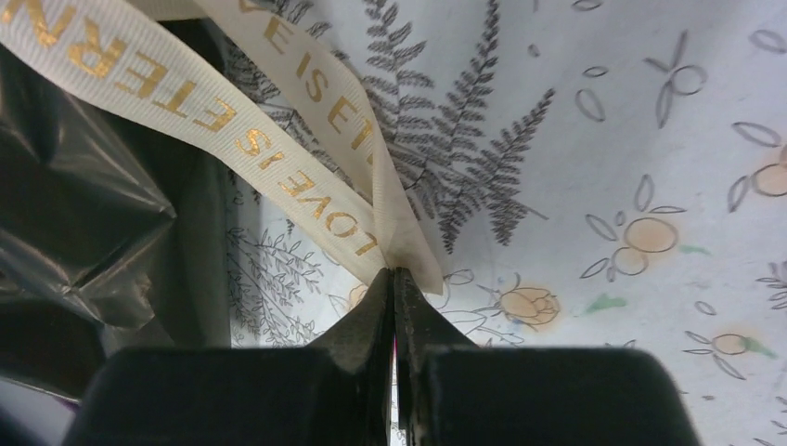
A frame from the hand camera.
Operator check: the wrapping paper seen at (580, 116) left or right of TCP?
Relative to the gripper, the wrapping paper seen at (580, 116) is on the right.
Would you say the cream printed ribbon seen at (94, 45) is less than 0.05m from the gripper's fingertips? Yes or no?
No
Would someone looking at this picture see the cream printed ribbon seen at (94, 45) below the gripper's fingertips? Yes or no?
No.
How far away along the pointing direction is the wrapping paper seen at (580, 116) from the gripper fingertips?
The gripper's remaining advance to be level with the wrapping paper seen at (580, 116) is 0.8cm.
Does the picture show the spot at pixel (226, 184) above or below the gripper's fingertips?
In the picture, the spot at pixel (226, 184) is above the gripper's fingertips.
